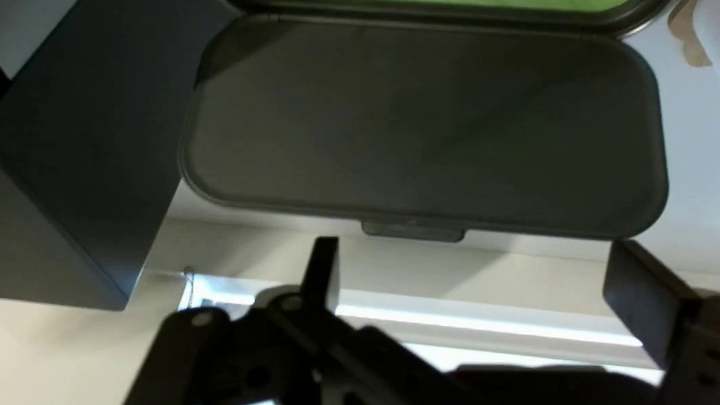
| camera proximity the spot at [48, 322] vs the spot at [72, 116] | the spot at [72, 116] |
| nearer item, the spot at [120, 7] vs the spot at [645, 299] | the spot at [645, 299] |
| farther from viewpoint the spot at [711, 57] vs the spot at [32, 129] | the spot at [711, 57] |
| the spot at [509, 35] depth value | 255mm |
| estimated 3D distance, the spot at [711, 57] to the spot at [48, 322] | 891mm |
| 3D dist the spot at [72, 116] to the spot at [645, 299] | 280mm |
